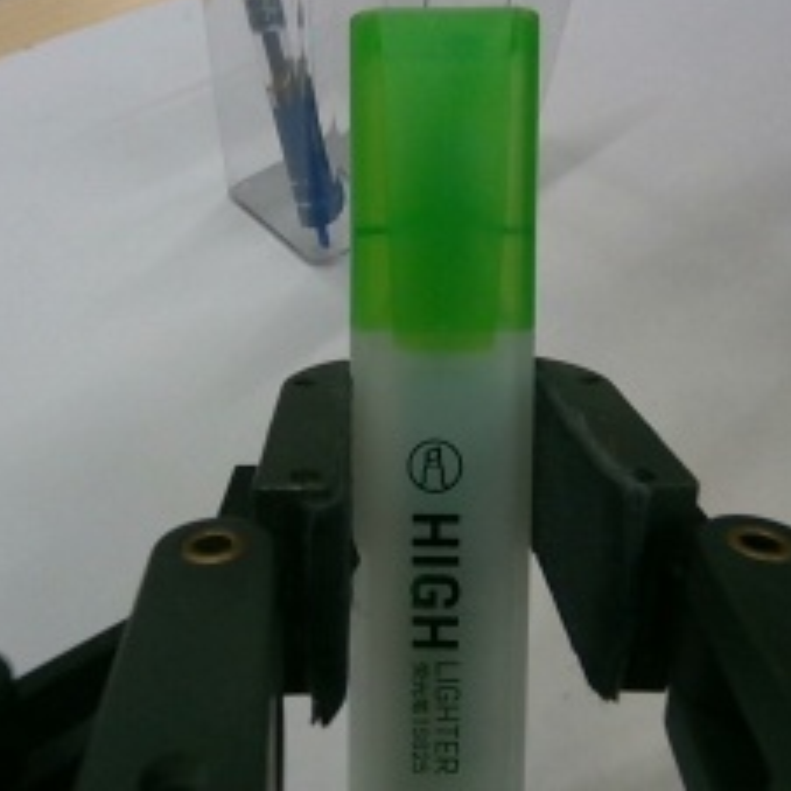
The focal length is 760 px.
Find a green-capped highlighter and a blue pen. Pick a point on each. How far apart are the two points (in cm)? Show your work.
Green-capped highlighter: at (442, 390), depth ≈ 8.1 cm
Blue pen: at (288, 117), depth ≈ 23.9 cm
Difference across the image ≈ 8.9 cm
Depth difference = 23.9 - 8.1 = 15.8 cm
Distance = √(difference across the image² + depth difference²) = √(8.9² + 15.8²) = 18.1 cm
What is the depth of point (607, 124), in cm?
34.4
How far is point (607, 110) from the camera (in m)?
0.351
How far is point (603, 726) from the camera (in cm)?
18.6
